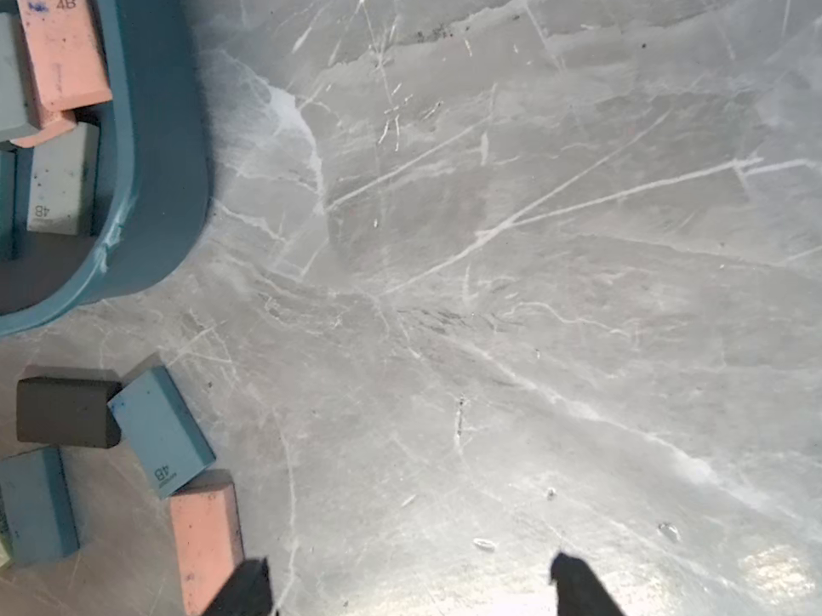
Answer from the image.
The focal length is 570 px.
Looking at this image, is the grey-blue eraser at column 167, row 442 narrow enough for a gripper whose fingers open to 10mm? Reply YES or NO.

NO.

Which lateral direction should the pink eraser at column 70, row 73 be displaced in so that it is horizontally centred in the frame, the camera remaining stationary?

Right.

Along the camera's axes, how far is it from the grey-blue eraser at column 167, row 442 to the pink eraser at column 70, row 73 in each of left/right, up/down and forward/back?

34mm left, 136mm up and 8mm back.

